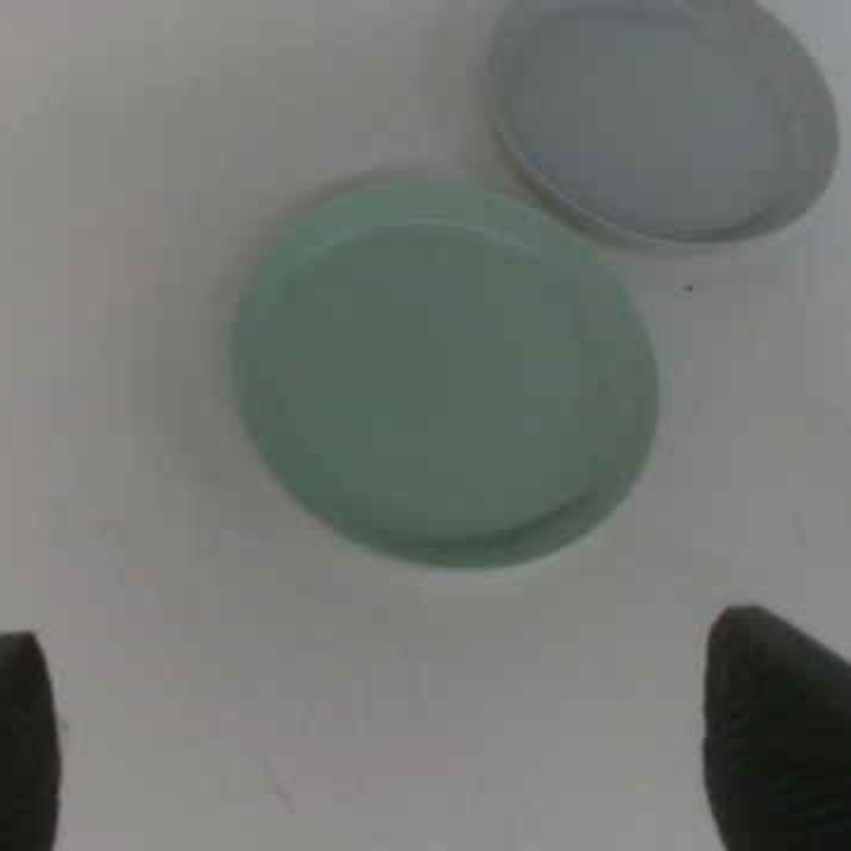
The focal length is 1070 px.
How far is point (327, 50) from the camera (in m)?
0.580
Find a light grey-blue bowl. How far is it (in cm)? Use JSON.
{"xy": [660, 114], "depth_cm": 58.5}
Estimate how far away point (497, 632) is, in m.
0.430
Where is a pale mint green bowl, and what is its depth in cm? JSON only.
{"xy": [443, 369], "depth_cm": 46.4}
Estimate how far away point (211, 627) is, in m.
0.422
